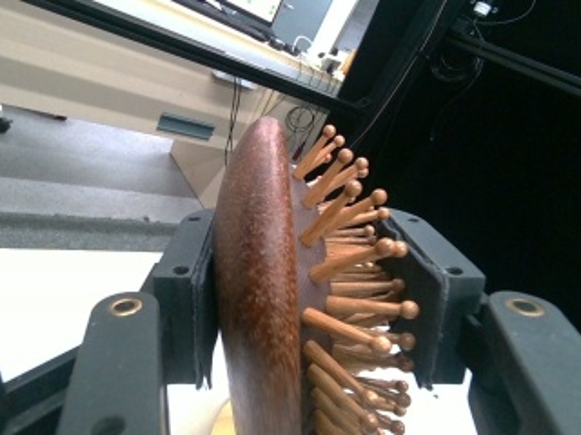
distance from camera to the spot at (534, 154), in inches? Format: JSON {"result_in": 45.2}
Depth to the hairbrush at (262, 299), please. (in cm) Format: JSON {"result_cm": 7.5}
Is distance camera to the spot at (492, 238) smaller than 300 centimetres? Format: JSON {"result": true}
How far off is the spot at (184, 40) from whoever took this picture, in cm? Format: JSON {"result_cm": 89.9}
